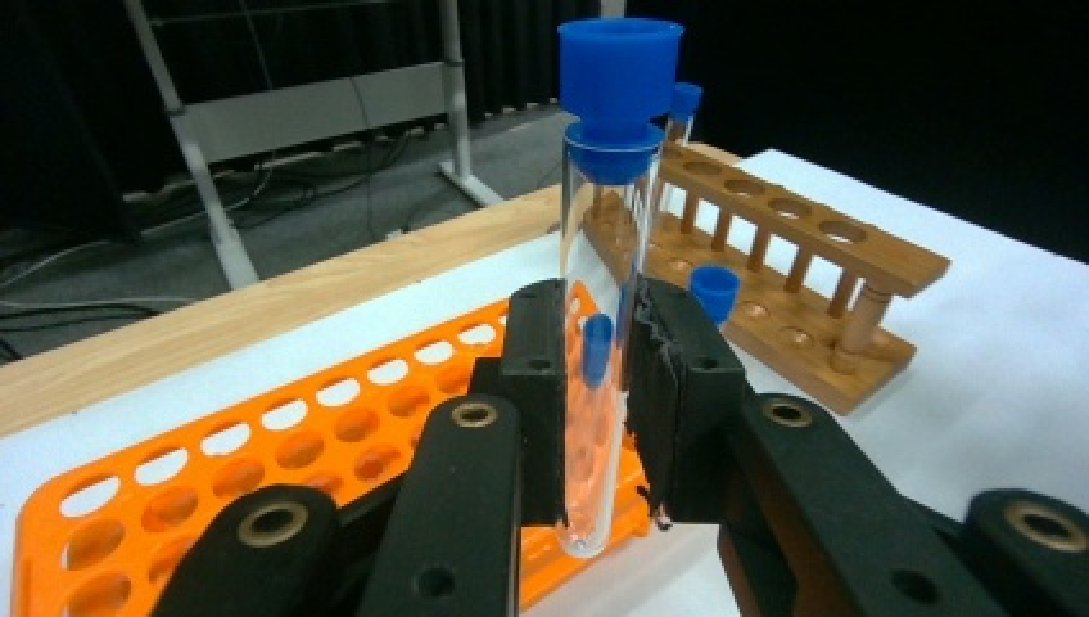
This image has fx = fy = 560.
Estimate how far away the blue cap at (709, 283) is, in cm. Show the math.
Real size ≈ 1.7 cm
Opposite edges: (694, 268), (731, 305)
Apparent size = √((731 − 694)² + (305 − 268)²) = 52 px
Depth = focal length × real size / apparent size = 560 × 1.7 / 52 = 18.3 cm
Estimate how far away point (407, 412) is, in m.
0.238
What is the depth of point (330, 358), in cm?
32.4
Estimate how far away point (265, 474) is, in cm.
20.4
